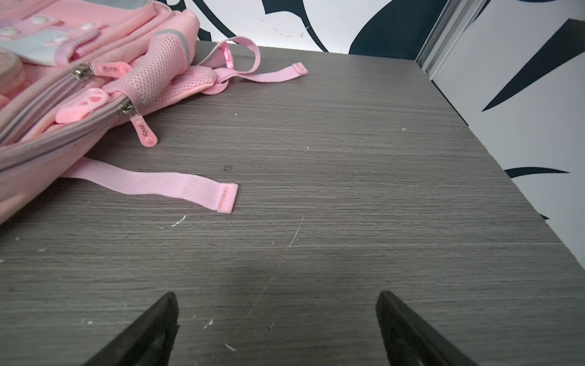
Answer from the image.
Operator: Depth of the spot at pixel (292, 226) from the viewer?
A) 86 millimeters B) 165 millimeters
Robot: B)
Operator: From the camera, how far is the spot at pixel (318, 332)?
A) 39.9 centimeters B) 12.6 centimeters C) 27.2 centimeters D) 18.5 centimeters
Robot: B)
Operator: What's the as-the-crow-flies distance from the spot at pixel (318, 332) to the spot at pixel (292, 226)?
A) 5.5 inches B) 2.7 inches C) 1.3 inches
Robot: B)
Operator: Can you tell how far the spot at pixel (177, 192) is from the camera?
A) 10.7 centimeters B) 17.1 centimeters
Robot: B)
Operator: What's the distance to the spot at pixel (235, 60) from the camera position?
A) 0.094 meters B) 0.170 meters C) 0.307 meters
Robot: C)
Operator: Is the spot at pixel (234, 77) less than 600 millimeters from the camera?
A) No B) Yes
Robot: B)
